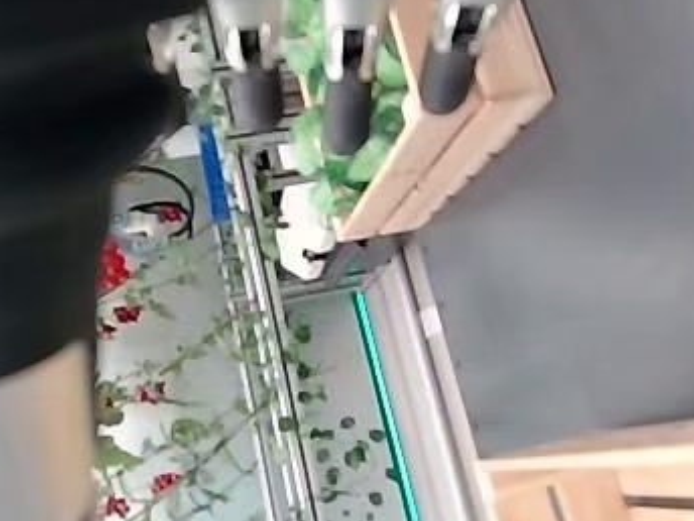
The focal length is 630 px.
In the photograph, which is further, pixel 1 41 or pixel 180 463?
pixel 180 463

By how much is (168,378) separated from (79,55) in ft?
3.05

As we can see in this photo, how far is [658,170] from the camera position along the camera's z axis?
0.43 metres

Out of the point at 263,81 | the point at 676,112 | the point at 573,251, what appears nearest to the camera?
the point at 263,81

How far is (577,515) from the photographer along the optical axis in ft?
1.46

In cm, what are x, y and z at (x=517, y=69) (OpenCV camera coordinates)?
(12.7, -14.6, 51.7)

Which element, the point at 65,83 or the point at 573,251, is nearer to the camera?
the point at 65,83

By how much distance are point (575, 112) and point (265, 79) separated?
0.38 m

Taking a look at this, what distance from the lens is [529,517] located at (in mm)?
439

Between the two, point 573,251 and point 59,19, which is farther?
point 573,251

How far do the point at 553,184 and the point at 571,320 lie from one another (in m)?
0.11

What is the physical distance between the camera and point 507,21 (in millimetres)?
529

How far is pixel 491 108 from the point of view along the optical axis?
52.0cm

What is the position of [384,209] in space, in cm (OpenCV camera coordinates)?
(3.7, -5.4, 68.5)

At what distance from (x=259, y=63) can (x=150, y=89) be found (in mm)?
101

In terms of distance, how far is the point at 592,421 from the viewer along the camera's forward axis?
20.39 inches

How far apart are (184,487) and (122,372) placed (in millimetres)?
192

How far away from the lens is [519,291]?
605 mm

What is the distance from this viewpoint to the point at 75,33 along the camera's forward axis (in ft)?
0.18

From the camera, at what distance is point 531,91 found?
0.52 metres

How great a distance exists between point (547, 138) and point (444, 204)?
20.5 cm

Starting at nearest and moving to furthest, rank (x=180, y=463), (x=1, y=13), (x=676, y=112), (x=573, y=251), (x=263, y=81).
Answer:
(x=1, y=13)
(x=263, y=81)
(x=676, y=112)
(x=573, y=251)
(x=180, y=463)

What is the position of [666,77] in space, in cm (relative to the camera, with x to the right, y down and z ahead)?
(18.6, -10.7, 41.2)
